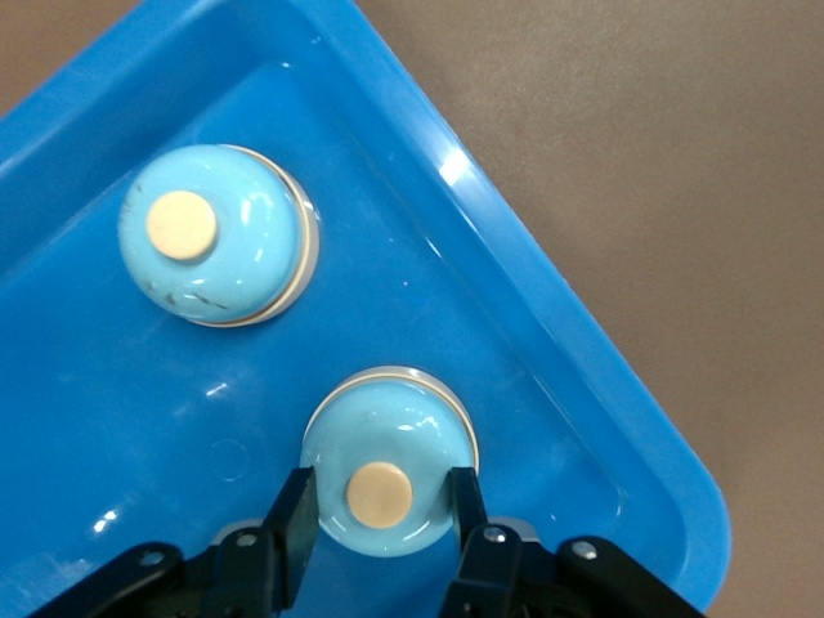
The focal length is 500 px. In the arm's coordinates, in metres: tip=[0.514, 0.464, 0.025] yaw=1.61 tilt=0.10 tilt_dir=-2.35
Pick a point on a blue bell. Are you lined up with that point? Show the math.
Blue bell: at (388, 444)
Going straight down, the gripper lands at: (382, 492)
Offset right in the picture ≈ 0.004 m
Offset up in the picture ≈ 0.021 m
Picture right, in the arm's axes = (cos(yaw), sin(yaw)) = (cos(1.61), sin(1.61)) = (-0.039, 0.999)
Picture up, in the arm's axes = (-sin(yaw), cos(yaw)) = (-0.999, -0.039)
Move = offset right · picture right + offset up · picture up = 0.004 · (-0.039, 0.999) + 0.021 · (-0.999, -0.039) = (-0.021, 0.003) m
Target = tip + move = (0.514, 0.464) + (-0.021, 0.003) = (0.493, 0.467) m
Distance to move = √((-0.021)² + 0.003²) = 0.021 m
Lined up (within 0.02 m)? 0.021 ≥ 0.02, so no
